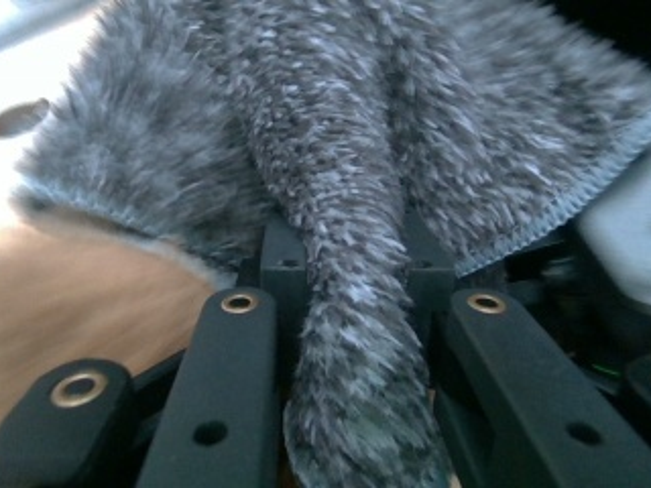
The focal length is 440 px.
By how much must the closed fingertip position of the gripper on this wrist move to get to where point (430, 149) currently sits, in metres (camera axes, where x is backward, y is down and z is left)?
(-0.002, -0.019, -0.025)

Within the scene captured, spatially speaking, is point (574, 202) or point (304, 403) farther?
point (574, 202)

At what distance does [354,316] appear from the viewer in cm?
7.9

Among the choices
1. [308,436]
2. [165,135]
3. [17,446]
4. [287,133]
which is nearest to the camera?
[17,446]

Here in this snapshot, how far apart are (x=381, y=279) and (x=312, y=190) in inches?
0.95

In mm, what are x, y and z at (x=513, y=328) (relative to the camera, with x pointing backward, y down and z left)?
(-71, 13, -30)

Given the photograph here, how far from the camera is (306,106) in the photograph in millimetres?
98

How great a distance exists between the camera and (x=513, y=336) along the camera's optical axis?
0.069 metres

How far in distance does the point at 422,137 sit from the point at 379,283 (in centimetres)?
4.6

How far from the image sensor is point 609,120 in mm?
110

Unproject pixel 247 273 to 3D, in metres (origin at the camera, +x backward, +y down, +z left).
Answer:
(-0.095, 0.006, 0.017)

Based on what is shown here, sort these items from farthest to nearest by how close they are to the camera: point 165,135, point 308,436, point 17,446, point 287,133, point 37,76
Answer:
point 37,76 → point 165,135 → point 287,133 → point 308,436 → point 17,446

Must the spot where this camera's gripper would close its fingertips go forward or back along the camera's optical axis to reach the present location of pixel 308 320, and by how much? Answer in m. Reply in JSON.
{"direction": "back", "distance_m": 0.025}

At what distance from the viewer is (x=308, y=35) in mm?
102

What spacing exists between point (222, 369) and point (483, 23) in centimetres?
11.0

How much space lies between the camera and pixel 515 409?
0.055 meters

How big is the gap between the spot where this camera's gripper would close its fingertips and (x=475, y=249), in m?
0.036

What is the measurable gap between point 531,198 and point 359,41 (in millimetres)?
57

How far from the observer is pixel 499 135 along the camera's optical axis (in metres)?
0.113

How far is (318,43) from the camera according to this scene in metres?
0.102

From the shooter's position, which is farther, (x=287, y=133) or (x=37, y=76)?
(x=37, y=76)

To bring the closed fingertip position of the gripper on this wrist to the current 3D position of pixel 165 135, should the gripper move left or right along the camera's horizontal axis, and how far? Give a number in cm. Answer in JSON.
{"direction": "left", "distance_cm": 4.4}

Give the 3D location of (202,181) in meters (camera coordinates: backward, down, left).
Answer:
(-0.117, -0.017, 0.033)

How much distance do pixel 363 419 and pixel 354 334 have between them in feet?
0.047

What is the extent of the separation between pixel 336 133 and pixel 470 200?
39 mm

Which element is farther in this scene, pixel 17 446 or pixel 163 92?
pixel 163 92

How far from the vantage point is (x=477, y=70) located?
11.5 centimetres
